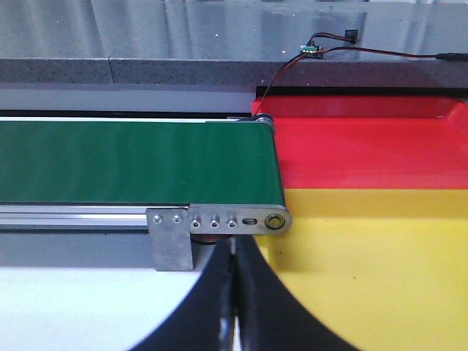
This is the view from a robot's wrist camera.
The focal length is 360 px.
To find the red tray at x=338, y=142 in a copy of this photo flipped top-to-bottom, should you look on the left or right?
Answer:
Right
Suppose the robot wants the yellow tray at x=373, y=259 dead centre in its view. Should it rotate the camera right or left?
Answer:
Right
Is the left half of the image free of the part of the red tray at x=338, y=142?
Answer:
Yes
